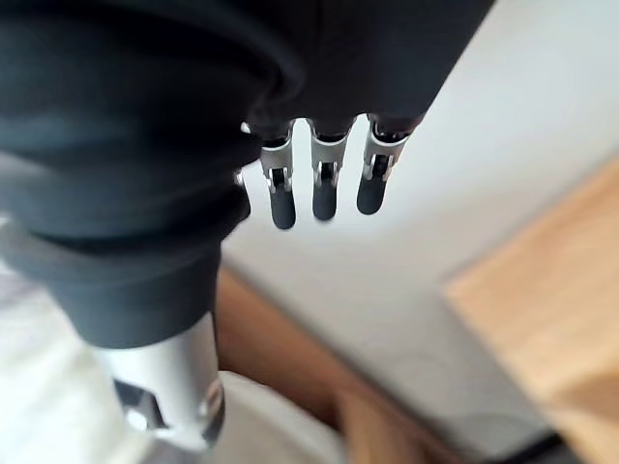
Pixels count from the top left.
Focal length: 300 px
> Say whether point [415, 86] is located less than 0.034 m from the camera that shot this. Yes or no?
no
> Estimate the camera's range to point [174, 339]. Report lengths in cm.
7.8 cm
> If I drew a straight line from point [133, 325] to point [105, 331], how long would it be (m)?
0.007 m
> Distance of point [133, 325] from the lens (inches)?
2.8 in
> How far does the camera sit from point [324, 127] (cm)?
12.4 cm
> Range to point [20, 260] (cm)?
5.5 cm
